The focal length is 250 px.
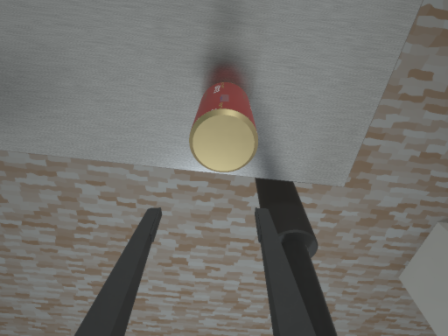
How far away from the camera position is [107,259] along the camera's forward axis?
61.77 inches

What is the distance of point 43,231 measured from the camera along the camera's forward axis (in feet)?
4.786

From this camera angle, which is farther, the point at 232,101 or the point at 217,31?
the point at 217,31

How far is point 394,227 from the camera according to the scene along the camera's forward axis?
140.5 cm

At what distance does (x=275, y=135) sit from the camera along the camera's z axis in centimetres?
36.5

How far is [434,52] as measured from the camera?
3.163 ft

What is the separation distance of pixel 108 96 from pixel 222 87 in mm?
157

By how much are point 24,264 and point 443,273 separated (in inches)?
94.60

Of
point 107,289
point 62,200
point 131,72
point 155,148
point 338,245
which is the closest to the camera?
point 107,289

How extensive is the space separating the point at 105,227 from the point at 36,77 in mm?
1272

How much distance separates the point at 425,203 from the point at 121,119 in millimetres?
1545

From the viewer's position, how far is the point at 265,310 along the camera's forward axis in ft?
5.938

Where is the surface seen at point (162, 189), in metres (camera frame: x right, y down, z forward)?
(-0.310, 0.109, 1.299)

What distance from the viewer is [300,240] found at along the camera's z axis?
0.440 m

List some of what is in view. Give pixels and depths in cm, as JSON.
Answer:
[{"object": "can", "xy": [224, 130], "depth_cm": 23.2}]

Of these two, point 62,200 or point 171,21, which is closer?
point 171,21

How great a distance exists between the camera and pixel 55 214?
4.566 feet

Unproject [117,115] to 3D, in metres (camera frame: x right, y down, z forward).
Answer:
(-0.147, -0.073, 0.353)
